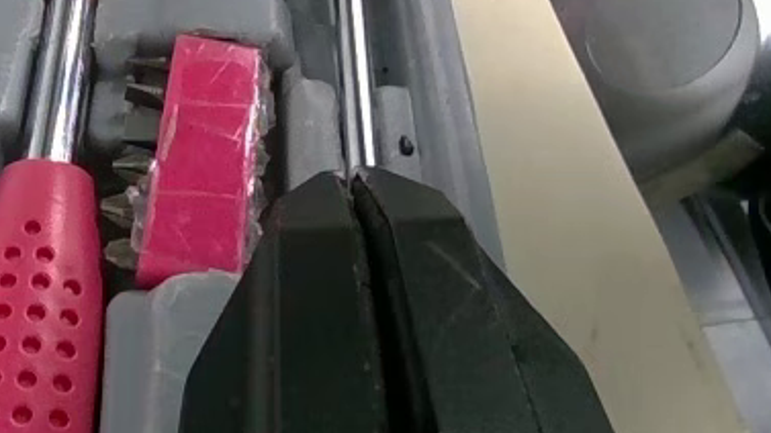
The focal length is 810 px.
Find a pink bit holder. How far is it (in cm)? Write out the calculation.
Pixel: (203, 148)
Edge pixels: (154, 158), (262, 172)
Span in pixels = √((262 - 154)² + (172 - 158)²) = 109 px
Physical span ≈ 1.8 cm
Depth = focal length × physical span / span in pixels = 810 × 1.8 / 109 = 13.4 cm
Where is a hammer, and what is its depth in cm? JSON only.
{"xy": [39, 242], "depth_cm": 11.8}
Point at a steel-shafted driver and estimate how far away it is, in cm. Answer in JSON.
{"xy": [350, 35], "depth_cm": 15.3}
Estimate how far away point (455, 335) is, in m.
0.065
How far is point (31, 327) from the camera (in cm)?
11.1
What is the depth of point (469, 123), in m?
0.144
